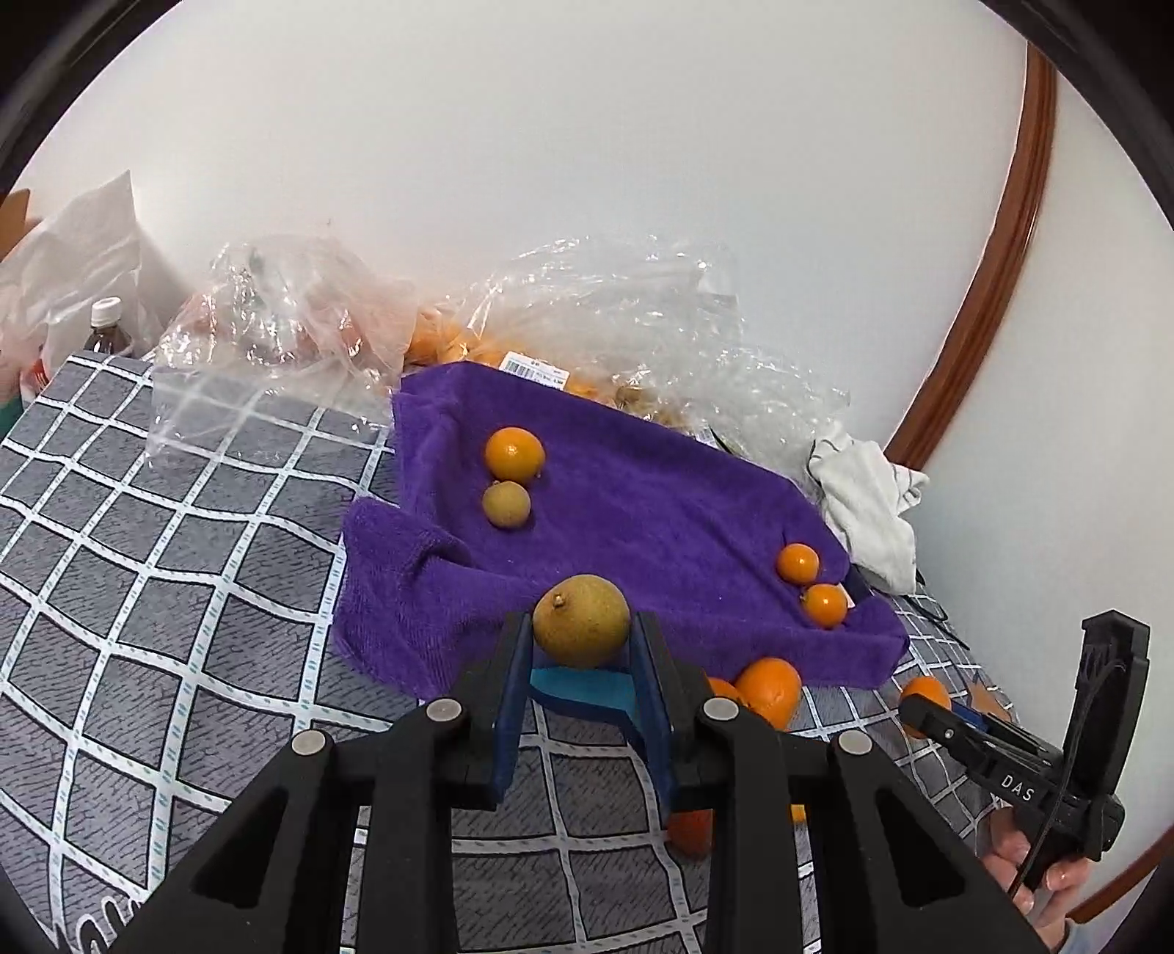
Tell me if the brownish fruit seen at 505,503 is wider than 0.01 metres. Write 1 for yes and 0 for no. 1
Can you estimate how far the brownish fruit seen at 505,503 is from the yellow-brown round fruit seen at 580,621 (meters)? 0.115 metres.
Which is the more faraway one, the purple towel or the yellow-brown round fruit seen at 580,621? The purple towel.
